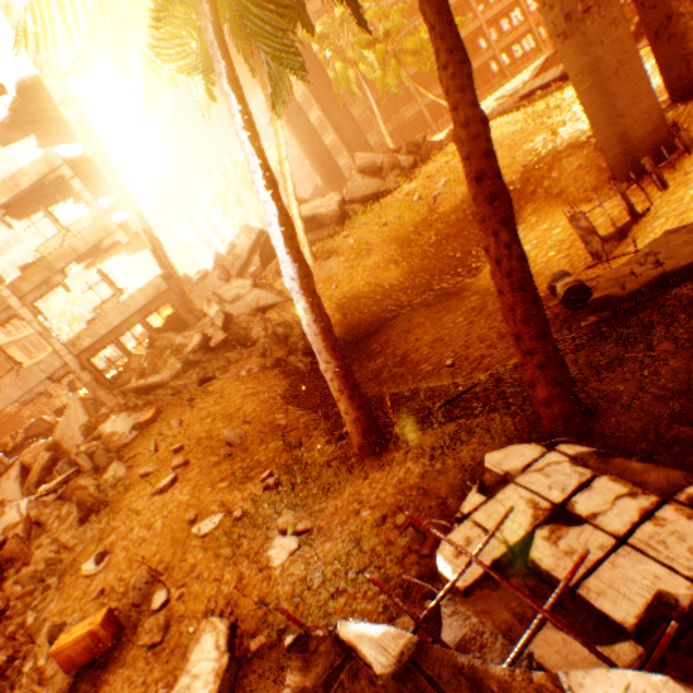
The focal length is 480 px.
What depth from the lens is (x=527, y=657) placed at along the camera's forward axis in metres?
3.12

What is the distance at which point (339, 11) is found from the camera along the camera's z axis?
31445 millimetres

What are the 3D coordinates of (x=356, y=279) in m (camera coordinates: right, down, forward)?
(0.35, -2.41, 17.60)

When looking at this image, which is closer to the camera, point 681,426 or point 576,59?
point 681,426

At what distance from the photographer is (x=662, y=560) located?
3.28 meters

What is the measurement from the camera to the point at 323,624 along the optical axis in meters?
4.55

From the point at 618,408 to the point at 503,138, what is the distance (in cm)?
1776

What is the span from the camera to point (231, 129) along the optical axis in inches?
2725

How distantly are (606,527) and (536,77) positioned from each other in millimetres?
30072

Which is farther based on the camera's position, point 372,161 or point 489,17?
point 489,17

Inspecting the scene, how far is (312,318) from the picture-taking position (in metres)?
7.18

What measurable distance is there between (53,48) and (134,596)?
249 inches

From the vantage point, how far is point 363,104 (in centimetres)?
4643

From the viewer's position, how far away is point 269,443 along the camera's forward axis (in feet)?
31.1

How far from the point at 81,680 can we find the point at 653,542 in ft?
21.6

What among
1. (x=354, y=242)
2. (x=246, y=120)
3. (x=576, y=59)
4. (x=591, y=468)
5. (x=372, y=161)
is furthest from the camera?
(x=372, y=161)

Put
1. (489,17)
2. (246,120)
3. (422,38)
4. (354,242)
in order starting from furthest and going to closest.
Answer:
(489,17)
(422,38)
(354,242)
(246,120)

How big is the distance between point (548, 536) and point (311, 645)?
2081mm

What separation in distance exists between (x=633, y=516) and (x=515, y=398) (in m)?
3.77

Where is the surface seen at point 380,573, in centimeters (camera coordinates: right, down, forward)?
(34, 227, 471)

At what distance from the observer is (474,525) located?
4.20m

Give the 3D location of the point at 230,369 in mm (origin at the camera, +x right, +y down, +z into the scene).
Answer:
(-3551, 726, 14632)

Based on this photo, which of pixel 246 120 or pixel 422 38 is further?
pixel 422 38
